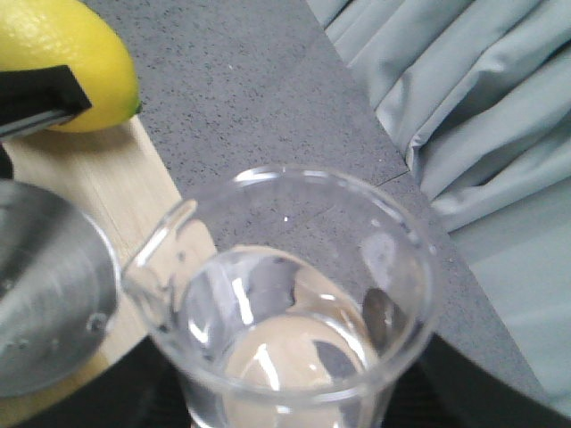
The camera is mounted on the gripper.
Q1. Please determine whether the point at (60, 61) is closer to the camera than the point at (100, 201). Answer yes or no.
A1. Yes.

Q2. What depth does the camera see the point at (487, 325) at?
A2. Approx. 47.7cm.

Q3. Okay, how far behind the point at (294, 91) does the point at (375, 135) sit?
A3. Approx. 6.6cm.

Q4. Let me know the depth of the point at (128, 91).
A4. Approx. 22.1cm.

